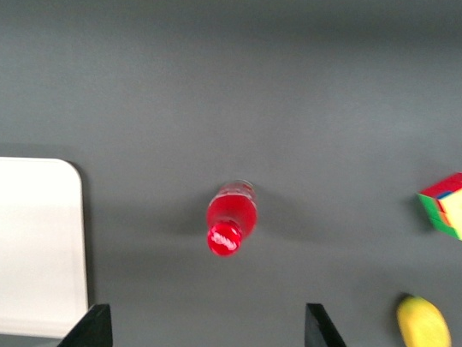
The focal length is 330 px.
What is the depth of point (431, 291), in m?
0.458
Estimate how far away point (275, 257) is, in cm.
46.5
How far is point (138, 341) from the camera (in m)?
0.502
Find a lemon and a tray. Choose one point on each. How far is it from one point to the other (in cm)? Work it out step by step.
Lemon: at (423, 326), depth ≈ 41.0 cm
Tray: at (12, 244), depth ≈ 48.6 cm
Gap across the image ≈ 57.4 cm
Depth gap = 48.6 - 41.0 = 7.6 cm
Straight-line distance = √(gap across the image² + depth gap²) = √(57.4² + 7.6²) = 57.9 cm
